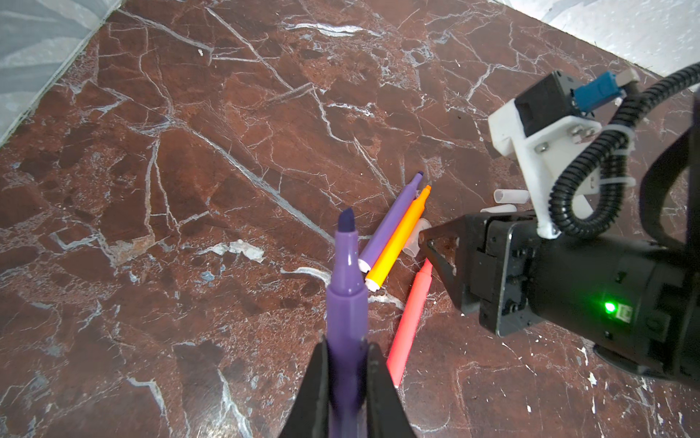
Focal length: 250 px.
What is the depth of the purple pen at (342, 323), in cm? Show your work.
Real size ≈ 1.3 cm
Endpoints: (326, 323), (367, 323)
Size in the image = 367 - 326 = 41 px
Distance = focal length * real size / size in the image = 250 * 1.3 / 41 = 7.9 cm
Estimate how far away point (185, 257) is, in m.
0.21
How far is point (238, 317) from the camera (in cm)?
20.9
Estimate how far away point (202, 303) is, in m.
0.21
